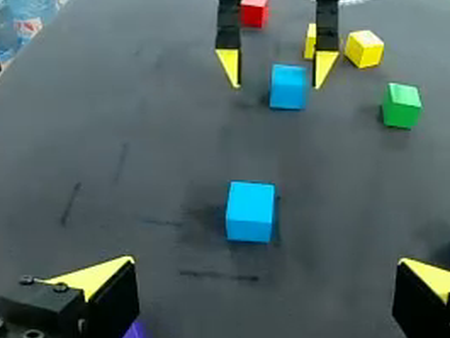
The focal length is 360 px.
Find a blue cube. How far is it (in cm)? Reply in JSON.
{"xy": [250, 209], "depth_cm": 22.9}
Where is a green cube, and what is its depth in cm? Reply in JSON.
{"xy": [401, 101], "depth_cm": 31.4}
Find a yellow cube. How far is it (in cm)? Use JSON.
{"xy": [362, 45], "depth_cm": 37.6}
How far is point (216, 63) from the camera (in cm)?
38.4
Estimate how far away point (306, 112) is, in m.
0.34
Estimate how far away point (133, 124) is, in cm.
31.6
